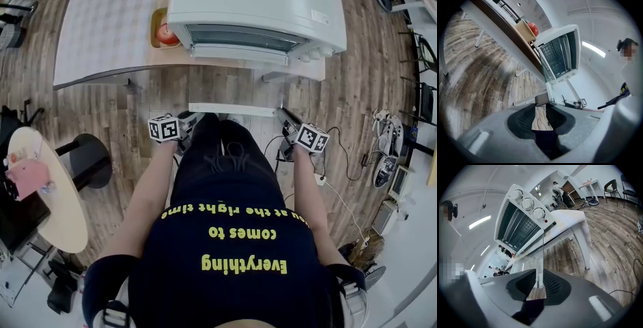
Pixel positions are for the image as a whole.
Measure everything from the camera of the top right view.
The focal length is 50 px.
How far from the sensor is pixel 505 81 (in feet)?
2.559

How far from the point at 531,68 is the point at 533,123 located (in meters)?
1.219

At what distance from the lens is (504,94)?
65.8 cm

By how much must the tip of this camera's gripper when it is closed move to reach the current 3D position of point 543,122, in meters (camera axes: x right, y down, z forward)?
(0.074, 1.195, 1.025)

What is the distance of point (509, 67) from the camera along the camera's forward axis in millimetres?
1023

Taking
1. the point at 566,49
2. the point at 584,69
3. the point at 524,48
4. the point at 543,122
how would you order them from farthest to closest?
the point at 584,69
the point at 543,122
the point at 566,49
the point at 524,48

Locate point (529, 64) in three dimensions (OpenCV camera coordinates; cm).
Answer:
(-4.8, -6.8, 19.7)

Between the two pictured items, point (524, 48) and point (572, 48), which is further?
point (572, 48)

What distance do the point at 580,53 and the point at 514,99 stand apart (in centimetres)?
107.0

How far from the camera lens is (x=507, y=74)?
34.96 inches

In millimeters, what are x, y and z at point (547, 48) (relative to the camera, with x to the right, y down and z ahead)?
(67, -305, 415)

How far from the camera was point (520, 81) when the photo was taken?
3.964 ft

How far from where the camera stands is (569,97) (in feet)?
7.350

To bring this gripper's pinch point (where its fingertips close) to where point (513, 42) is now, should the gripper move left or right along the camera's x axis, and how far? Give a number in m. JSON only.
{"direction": "left", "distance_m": 0.093}

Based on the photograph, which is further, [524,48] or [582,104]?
[582,104]

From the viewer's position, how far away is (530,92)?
1.397 meters

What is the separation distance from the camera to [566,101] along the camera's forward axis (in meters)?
0.288

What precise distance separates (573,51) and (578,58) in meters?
0.064

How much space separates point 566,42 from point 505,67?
1.157 meters

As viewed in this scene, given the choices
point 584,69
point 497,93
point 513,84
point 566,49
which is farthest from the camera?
point 584,69

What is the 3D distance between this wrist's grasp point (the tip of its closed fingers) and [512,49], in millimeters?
190

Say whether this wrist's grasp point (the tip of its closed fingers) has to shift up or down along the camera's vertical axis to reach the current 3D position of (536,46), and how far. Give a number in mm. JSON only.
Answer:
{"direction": "up", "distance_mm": 206}

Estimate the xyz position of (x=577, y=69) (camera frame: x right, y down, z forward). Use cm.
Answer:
(34.2, -10.1, 37.2)

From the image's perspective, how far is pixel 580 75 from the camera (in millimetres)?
2330

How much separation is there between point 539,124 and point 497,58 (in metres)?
1.878

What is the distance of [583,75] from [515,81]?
327.8 centimetres
